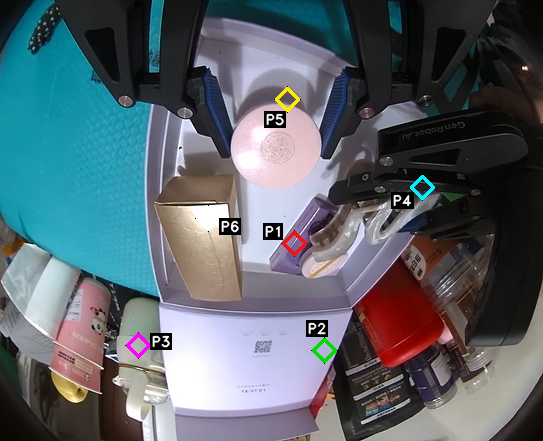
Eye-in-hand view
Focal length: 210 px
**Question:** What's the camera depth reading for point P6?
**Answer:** 4.5 inches.

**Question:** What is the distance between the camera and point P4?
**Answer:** 3.8 inches.

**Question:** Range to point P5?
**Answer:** 5.5 inches.

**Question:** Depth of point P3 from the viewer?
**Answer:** 7.1 inches.

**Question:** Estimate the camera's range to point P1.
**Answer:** 7.8 inches.

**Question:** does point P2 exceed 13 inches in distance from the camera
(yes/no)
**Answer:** No.

